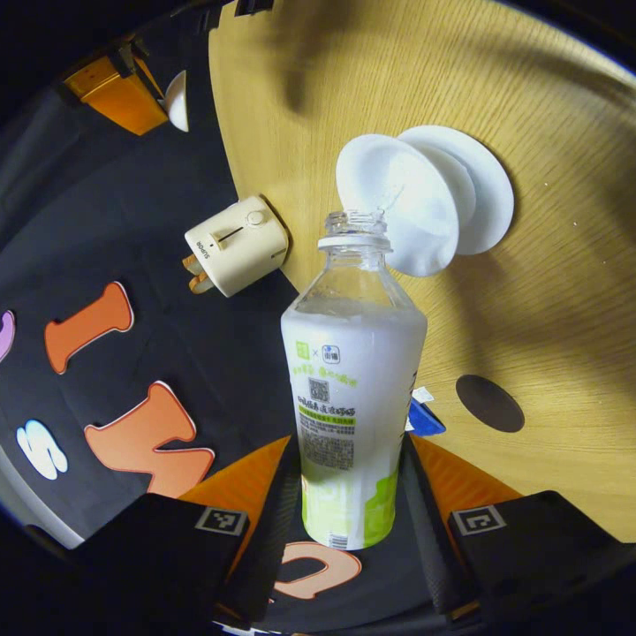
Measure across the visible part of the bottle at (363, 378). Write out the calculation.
Physical size ≈ 4.7 cm
Endpoints: (291, 386), (416, 373)
Size in the image = √((416 − 291)² + (386 − 373)²) = 126 px
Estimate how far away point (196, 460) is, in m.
0.439
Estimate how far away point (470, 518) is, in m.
0.061
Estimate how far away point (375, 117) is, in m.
0.134
